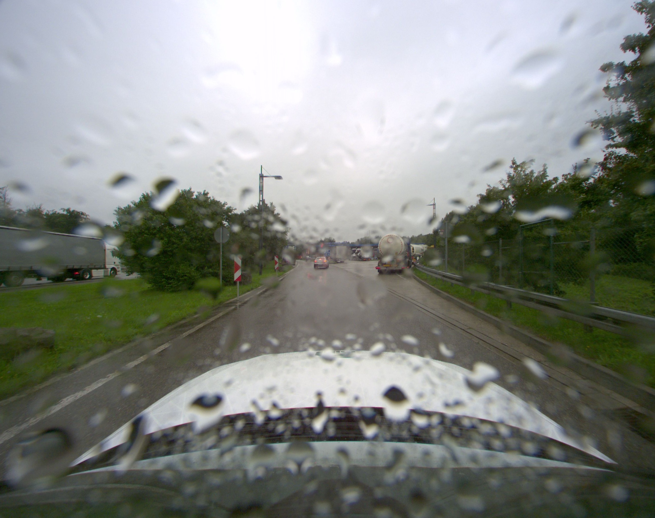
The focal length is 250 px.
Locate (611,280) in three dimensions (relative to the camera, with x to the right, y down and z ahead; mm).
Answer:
(40039, 3269, 35149)

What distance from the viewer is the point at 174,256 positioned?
1180 cm

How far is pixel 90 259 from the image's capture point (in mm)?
23156

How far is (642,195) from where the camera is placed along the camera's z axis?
6.03 metres

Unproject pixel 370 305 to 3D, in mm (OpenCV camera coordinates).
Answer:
(1183, 1467, 7659)

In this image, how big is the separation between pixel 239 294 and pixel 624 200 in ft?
41.1

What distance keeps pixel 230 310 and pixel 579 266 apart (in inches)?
836

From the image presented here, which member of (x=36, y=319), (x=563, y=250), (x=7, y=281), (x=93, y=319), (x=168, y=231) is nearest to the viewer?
(x=93, y=319)

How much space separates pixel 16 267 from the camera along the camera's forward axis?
55.1 feet

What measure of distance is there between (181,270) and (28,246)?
1651cm

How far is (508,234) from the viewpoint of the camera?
59.6ft

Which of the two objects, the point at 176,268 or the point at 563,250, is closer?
the point at 176,268

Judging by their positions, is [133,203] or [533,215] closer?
[133,203]

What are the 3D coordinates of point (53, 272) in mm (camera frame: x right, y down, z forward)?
(-22857, 1179, 20078)

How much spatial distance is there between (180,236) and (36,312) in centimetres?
522

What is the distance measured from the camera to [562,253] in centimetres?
1764

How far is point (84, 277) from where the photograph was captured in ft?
74.2

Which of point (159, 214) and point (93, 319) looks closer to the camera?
point (93, 319)

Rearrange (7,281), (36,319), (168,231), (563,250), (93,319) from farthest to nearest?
1. (7,281)
2. (563,250)
3. (168,231)
4. (36,319)
5. (93,319)

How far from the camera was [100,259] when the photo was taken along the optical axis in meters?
24.6

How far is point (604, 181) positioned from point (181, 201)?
15632 mm

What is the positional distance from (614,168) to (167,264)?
15997mm

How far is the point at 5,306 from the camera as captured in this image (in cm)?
956
